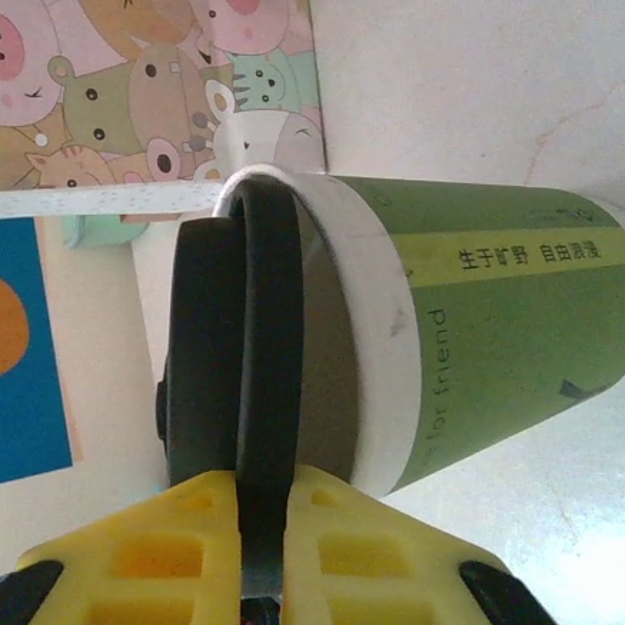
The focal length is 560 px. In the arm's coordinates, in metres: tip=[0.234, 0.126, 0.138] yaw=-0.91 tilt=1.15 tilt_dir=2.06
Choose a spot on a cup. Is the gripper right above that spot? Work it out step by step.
Cup: at (474, 311)
Where the gripper would land: (384, 463)
Error right in the picture ≈ -0.005 m, ignoring height (the point only appears right of the landing spot because of the viewpoint)
Error up in the picture ≈ 0.024 m
Picture right, in the arm's axes = (cos(yaw), sin(yaw)) = (cos(-0.91), sin(-0.91)) = (0.614, -0.790)
Picture up, in the arm's axes = (-sin(yaw), cos(yaw)) = (0.790, 0.614)
Move = error right × picture right + error up × picture up = -0.005 × (0.614, -0.790) + 0.024 × (0.790, 0.614) = (0.016, 0.019) m
Goal = tip + move = (0.234, 0.126) + (0.016, 0.019) = (0.250, 0.145) m
Distance to move = √(0.016² + 0.019²) = 0.025 m
Lined up (within 0.02 m)? 0.025 ≥ 0.02, so no
